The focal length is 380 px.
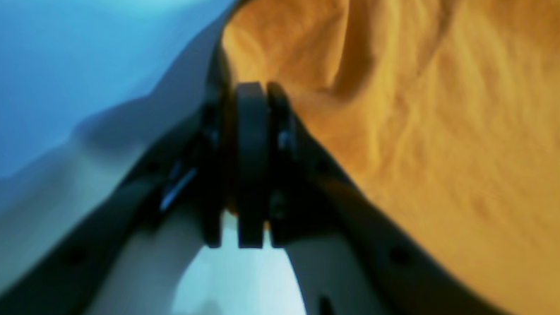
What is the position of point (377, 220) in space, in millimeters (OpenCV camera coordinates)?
(17, 11, 73)

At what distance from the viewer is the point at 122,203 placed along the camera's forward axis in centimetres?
7.2

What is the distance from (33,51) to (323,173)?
0.293ft

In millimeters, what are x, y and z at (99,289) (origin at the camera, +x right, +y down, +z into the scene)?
(-26, 19, 55)

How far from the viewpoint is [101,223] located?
67 mm

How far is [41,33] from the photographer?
0.339 ft

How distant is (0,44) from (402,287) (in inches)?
4.58

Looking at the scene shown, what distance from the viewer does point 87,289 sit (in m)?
0.054

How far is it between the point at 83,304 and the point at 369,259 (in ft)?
0.143

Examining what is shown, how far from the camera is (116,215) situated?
0.069m

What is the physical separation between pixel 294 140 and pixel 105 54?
66 millimetres

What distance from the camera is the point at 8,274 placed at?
0.104m

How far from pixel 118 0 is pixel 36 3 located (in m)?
0.023

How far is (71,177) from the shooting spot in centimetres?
10.9

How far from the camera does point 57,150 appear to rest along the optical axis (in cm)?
10.7

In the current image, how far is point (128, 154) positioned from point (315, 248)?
0.218 ft

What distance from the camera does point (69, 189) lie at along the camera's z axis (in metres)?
0.109

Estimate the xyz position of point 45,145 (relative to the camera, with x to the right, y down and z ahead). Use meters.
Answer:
(-0.069, -0.003, 0.106)
